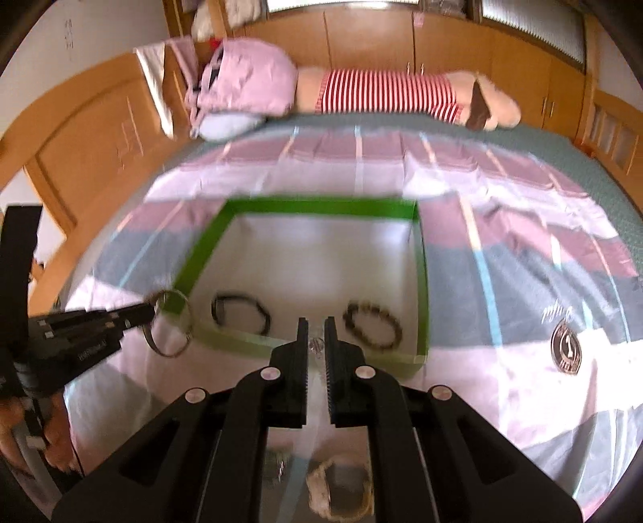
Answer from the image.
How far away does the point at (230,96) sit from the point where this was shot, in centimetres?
60.5
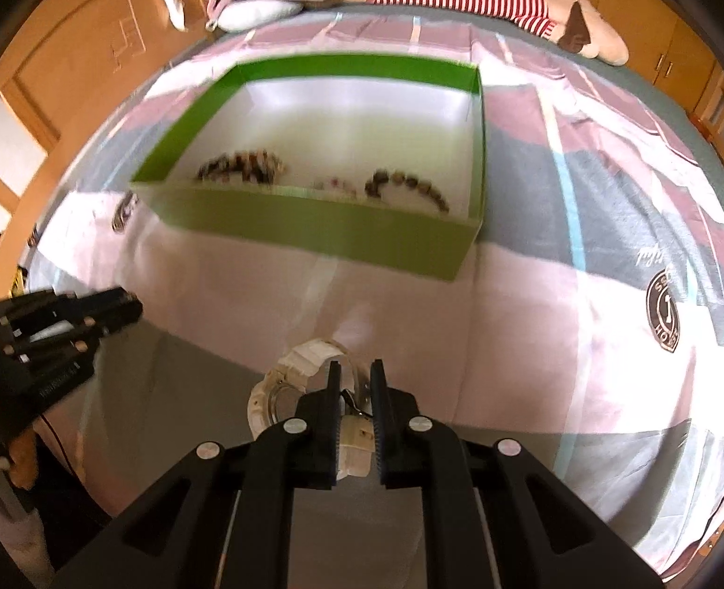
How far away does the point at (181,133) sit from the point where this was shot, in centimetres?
21.3
